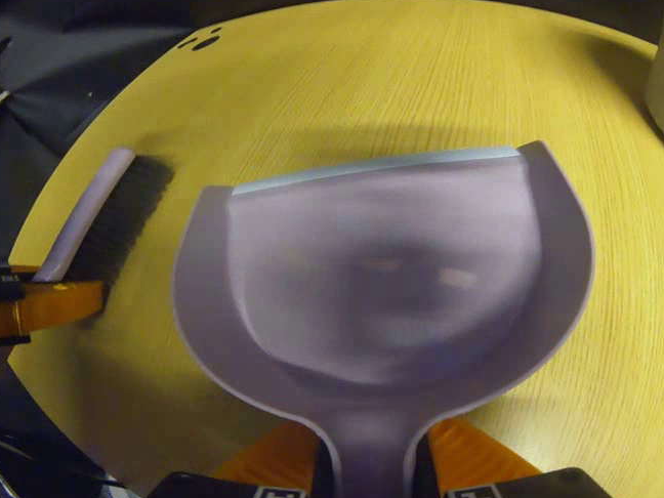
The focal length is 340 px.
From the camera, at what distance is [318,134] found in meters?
0.257

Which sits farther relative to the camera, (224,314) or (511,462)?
(224,314)

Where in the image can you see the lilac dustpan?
(380, 277)

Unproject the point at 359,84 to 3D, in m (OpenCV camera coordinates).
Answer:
(0.021, -0.180, 0.277)

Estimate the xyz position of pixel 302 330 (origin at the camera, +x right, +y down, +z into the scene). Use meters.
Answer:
(-0.016, 0.048, 0.165)

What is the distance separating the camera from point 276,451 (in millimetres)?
96

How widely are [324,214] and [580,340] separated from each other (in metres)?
0.168

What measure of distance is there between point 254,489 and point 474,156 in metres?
0.196

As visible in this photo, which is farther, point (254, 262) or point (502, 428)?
point (254, 262)

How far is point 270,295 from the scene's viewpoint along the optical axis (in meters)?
0.178

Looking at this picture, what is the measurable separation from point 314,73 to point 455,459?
1.237ft

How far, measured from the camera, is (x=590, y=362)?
0.128m

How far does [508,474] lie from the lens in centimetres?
6.6

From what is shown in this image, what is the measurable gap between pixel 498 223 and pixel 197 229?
166 millimetres

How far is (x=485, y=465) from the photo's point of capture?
7.4 centimetres

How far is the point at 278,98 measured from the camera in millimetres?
300

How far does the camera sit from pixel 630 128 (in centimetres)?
17.7

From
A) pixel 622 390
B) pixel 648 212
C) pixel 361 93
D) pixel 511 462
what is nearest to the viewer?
pixel 511 462
